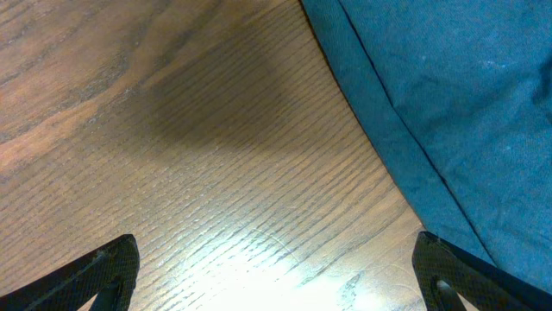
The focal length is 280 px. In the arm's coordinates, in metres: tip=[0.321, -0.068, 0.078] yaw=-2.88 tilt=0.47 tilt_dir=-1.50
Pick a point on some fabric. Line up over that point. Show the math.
Fabric: at (442, 63)
Going straight down, the gripper lands at: (260, 212)
Offset right in the image: about 0.117 m
Offset up in the image: about 0.099 m
Image right, in the arm's axes = (cos(yaw), sin(yaw)) = (cos(-2.88), sin(-2.88)) = (-0.966, -0.259)
Image up, in the arm's axes = (-sin(yaw), cos(yaw)) = (0.259, -0.966)
Move = offset right * image right + offset up * image up = 0.117 * (-0.966, -0.259) + 0.099 * (0.259, -0.966) = (-0.087, -0.126) m
Goal = tip + move = (0.321, -0.068) + (-0.087, -0.126) = (0.234, -0.194) m
Distance to move = sqrt((-0.087)^2 + (-0.126)^2) = 0.153 m
Lined up before the move (within 0.02 m)? 0.153 >= 0.02, so no
